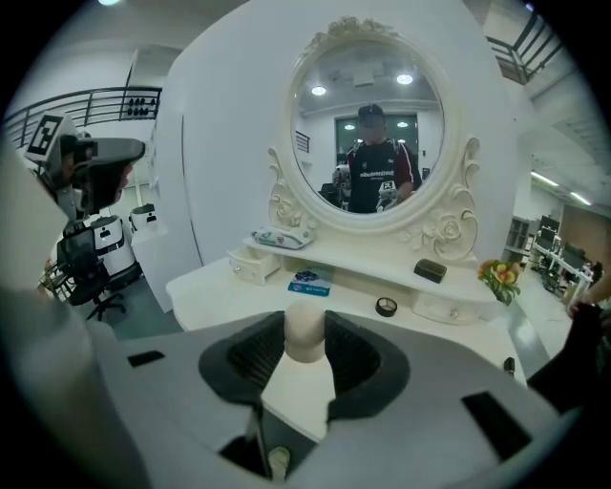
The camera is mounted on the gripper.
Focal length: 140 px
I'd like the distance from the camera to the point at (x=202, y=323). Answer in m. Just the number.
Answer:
0.265
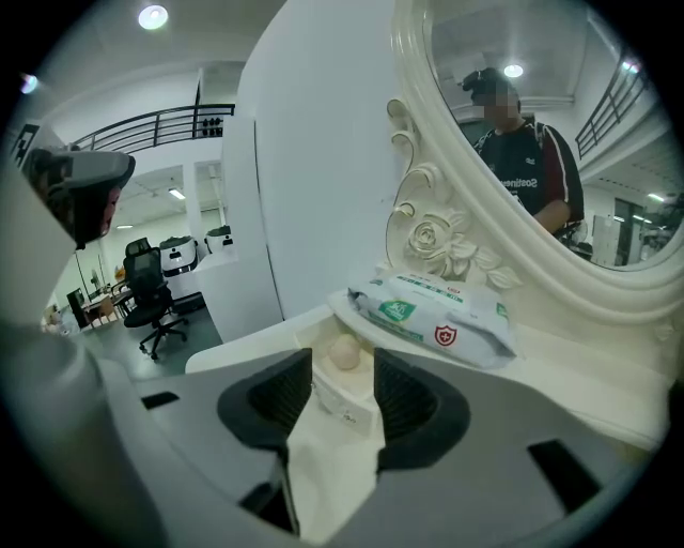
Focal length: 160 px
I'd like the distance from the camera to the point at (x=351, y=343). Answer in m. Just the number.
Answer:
0.253
